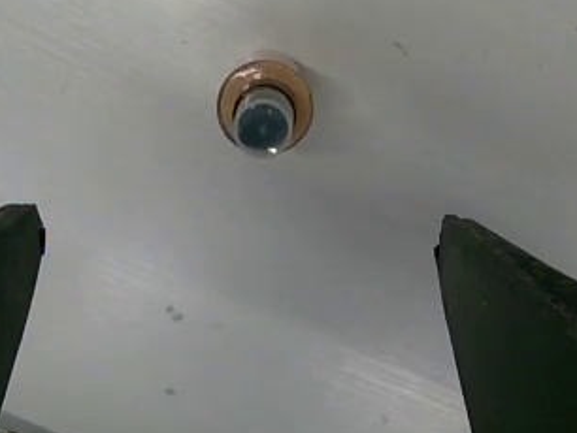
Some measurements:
Please tell me the depth of the spot at column 340, row 285 as seen from the camera. Report lengths in centimetres. -> 35.0cm
How far back from the lens is the spot at column 102, row 78 (centimetres)? -> 32.1cm
Which one is deeper in the image, the spot at column 513, row 366 or the spot at column 349, row 172? -> The spot at column 349, row 172
What's the distance from my viewpoint to the spot at column 97, row 177 (centimetres)? -> 33.4cm
Estimate the distance that separates the spot at column 349, row 172 and the spot at column 415, row 255. Report lengths in centimetres. -> 5.0cm
